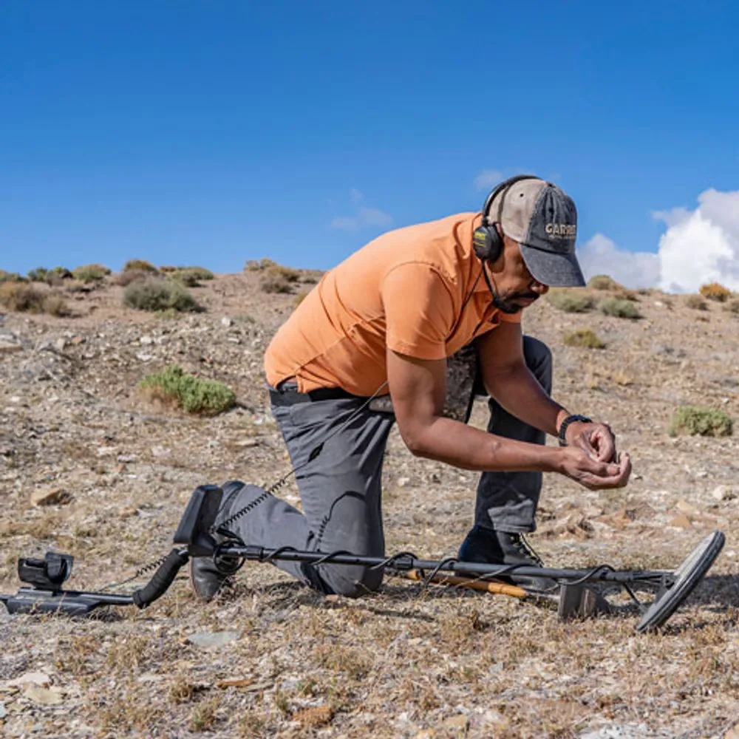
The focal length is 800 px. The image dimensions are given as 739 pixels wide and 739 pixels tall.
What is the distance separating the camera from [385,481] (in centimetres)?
608

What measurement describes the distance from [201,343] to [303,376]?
7.61 metres

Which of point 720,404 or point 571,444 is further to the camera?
point 720,404

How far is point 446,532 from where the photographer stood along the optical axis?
4.74m

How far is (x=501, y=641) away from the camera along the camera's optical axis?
2.68 metres

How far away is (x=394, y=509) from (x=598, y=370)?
6882 millimetres

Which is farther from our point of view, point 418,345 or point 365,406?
point 365,406

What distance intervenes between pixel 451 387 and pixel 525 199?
3.12ft

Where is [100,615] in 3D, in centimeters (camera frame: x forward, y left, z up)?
(308, 104, -95)

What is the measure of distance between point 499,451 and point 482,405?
6.51 meters

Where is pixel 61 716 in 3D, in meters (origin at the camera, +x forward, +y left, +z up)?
(2.24, 0.86, -0.97)

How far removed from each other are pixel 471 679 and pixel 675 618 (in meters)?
0.91

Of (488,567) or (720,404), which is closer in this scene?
(488,567)

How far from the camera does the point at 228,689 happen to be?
2.37 meters

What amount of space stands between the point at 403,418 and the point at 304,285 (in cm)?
1754

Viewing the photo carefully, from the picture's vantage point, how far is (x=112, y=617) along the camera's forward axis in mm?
3072

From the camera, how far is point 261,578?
3.60 meters

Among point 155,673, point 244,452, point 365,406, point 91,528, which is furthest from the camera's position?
point 244,452

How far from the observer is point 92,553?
4383mm

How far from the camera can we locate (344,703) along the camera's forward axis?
7.35 feet

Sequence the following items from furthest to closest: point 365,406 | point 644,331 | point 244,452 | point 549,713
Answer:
point 644,331
point 244,452
point 365,406
point 549,713

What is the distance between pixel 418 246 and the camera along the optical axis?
2.73m

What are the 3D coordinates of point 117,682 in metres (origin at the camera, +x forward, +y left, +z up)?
(2.44, 0.77, -0.96)
